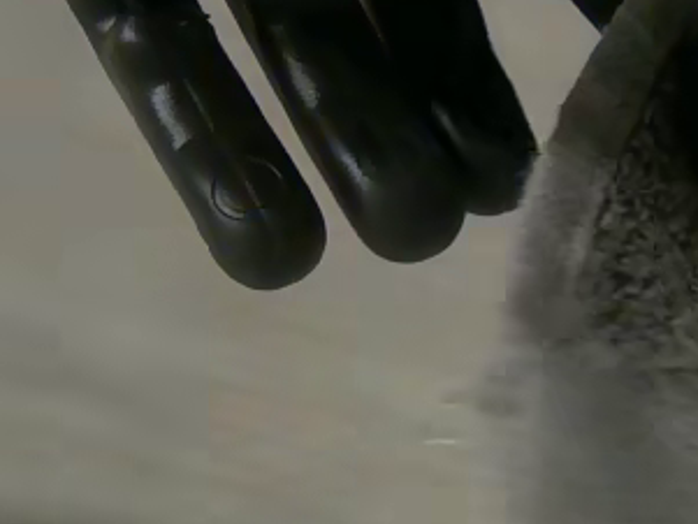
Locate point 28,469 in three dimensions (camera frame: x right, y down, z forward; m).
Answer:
(-0.197, 0.130, 0.607)

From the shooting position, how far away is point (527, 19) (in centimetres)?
56.4

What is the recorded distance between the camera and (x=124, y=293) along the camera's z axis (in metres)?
0.59

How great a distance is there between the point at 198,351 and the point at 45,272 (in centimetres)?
10.1

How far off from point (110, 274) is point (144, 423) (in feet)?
0.32

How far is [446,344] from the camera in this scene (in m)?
0.60

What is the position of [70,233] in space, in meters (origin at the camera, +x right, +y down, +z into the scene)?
(-0.163, -0.017, 0.581)

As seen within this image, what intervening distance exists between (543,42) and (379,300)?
0.20 m

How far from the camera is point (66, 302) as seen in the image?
0.59 metres

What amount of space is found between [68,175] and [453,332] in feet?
0.83

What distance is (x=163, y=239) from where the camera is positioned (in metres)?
0.58

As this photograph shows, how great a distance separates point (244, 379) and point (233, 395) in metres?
0.01

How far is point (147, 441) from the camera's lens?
606 mm

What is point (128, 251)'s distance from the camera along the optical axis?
58.4cm

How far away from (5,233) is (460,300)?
0.28m

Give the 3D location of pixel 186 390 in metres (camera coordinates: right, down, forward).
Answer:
(-0.100, 0.082, 0.601)

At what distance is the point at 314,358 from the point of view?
0.60 metres

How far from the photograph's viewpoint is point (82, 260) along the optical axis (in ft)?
1.92
